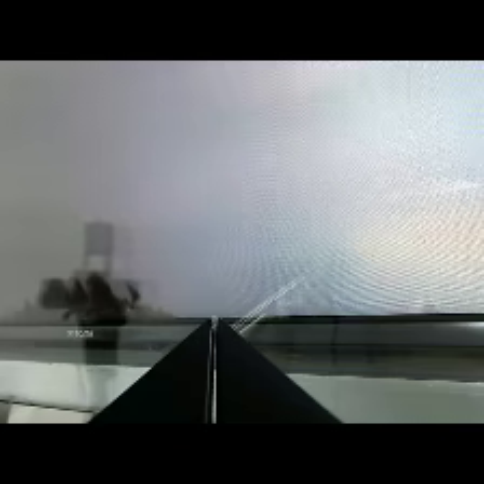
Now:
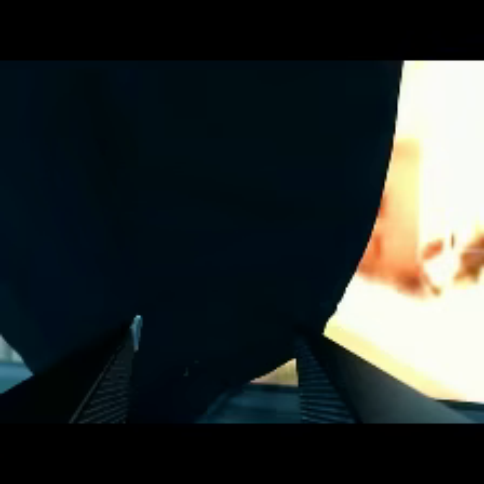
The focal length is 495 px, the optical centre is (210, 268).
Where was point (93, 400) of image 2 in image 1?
on the gripper
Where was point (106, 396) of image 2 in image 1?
on the gripper
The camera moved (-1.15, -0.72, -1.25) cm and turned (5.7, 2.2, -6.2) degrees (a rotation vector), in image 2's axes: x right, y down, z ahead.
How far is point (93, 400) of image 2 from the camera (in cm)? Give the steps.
Same point in image 1: it moves with the camera, so can't triangulate
Estimated depth ≈ 14.5 cm
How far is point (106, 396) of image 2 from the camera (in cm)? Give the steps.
Same point in image 1: it moves with the camera, so can't triangulate
Estimated depth ≈ 15.6 cm
